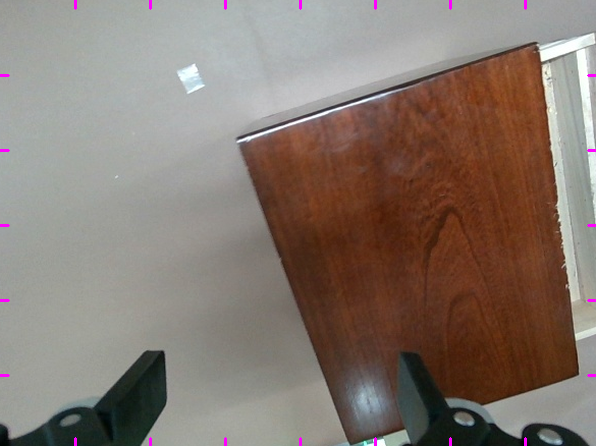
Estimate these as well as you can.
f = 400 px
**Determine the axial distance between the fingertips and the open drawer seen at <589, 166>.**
24.3 centimetres

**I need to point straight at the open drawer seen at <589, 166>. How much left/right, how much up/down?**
29.6 centimetres right, 8.8 centimetres up

